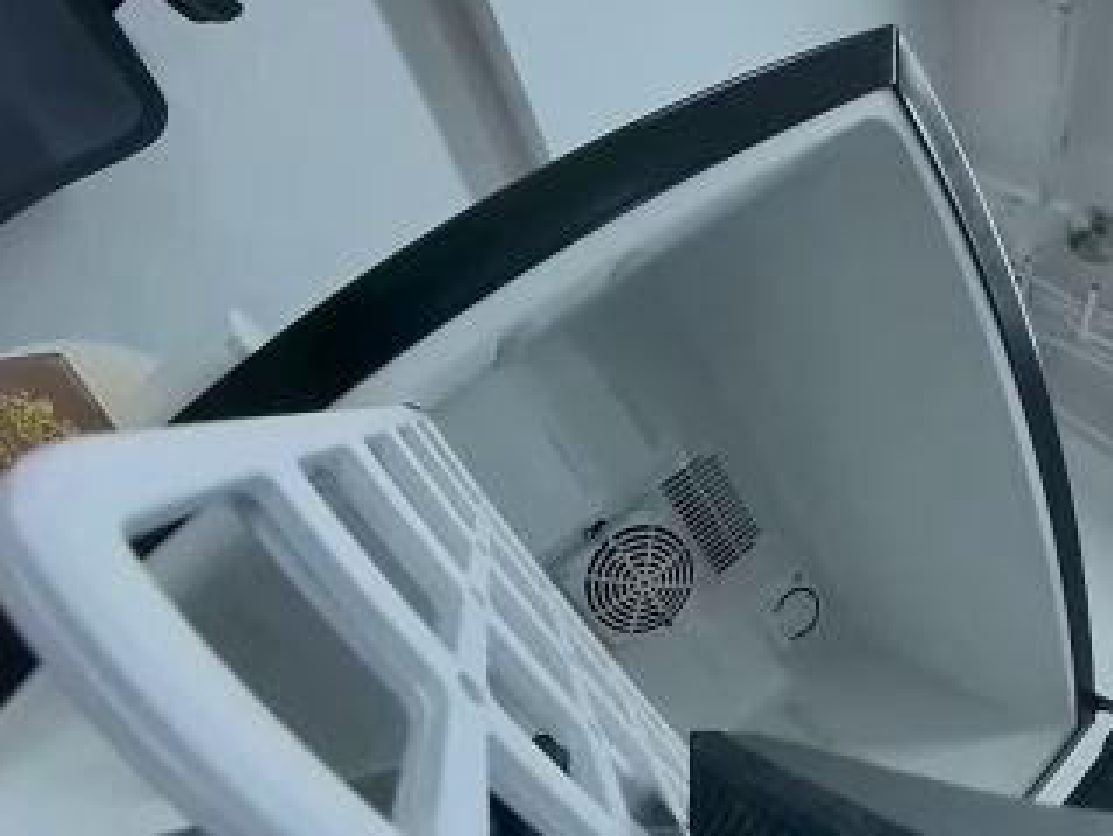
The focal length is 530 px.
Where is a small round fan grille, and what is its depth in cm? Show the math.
Pixel: (642, 564)
Opposite edges: (586, 578), (691, 578)
Span in pixels = 691 - 586 = 105 px
Actual span ≈ 7.6 cm
Distance from the camera = focal length × actual span / span in pixels = 530 × 7.6 / 105 = 38.4 cm
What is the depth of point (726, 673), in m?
0.403
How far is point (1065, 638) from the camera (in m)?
0.226
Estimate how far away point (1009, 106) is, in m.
1.306
